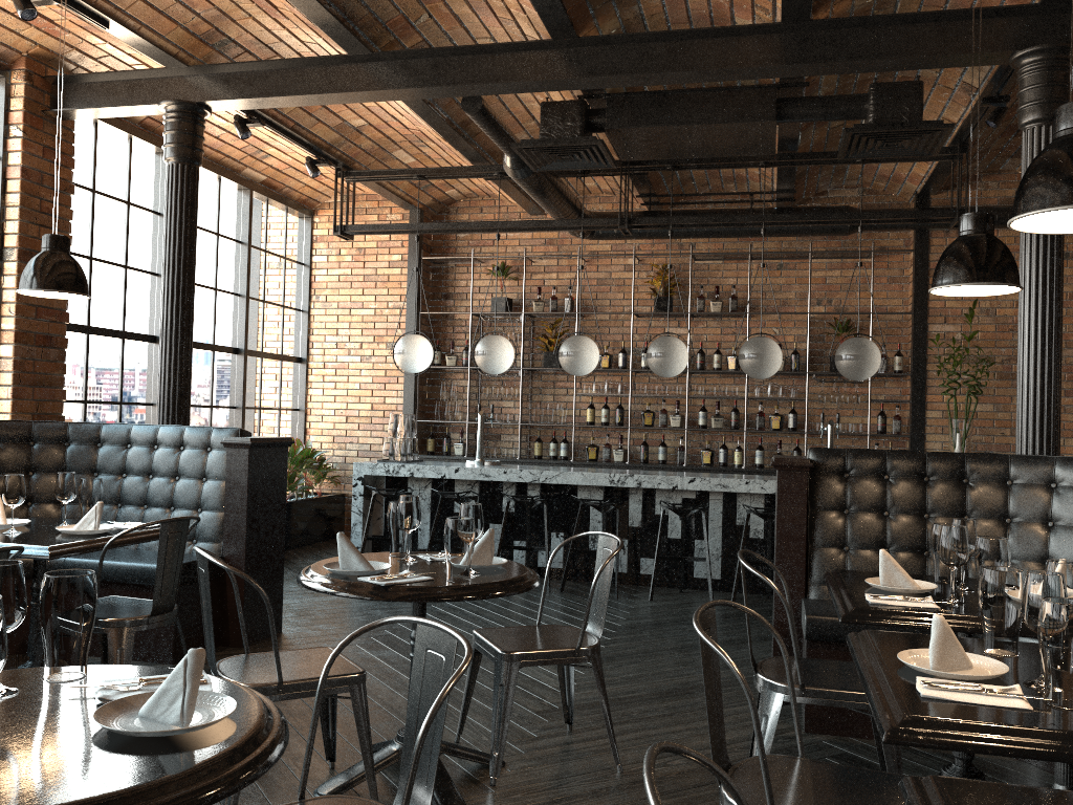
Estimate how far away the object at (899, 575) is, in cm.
318.2
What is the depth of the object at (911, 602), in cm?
293.5
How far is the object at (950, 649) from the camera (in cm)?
211.3
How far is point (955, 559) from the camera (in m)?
2.907
